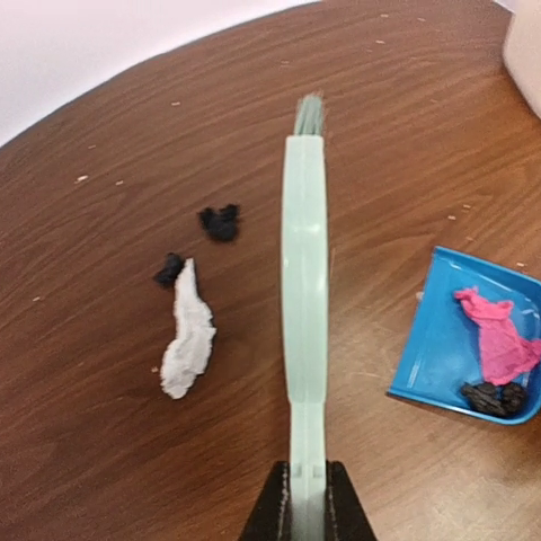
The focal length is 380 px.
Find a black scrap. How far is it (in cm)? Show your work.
Pixel: (220, 224)
Edge pixels: (201, 223), (237, 223)
Apparent size = 237 - 201 = 36 px
True size ≈ 3.1 cm
Distance from the camera = focal length · true size / apparent size = 380 · 3.1 / 36 = 32.7 cm
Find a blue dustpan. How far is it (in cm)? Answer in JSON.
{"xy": [441, 357], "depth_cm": 26.9}
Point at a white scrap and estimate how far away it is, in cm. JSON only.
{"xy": [187, 354], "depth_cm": 26.5}
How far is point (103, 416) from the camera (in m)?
0.259
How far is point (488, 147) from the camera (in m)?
0.354
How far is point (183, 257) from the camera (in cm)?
31.2
